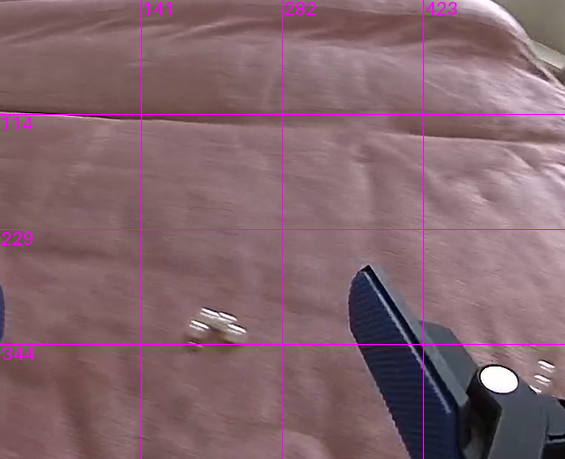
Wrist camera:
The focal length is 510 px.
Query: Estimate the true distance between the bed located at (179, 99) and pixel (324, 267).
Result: 26.8cm
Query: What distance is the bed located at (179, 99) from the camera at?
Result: 53.2cm
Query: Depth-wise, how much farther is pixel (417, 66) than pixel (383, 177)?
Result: 14.6cm
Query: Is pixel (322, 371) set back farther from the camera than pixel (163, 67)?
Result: no
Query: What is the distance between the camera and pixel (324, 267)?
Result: 38.0cm
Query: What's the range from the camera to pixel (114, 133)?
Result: 48.2cm
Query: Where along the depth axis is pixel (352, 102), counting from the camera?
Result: 54.9cm
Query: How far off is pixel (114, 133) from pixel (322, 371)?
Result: 31.5cm
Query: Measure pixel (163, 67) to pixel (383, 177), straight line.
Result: 28.7cm
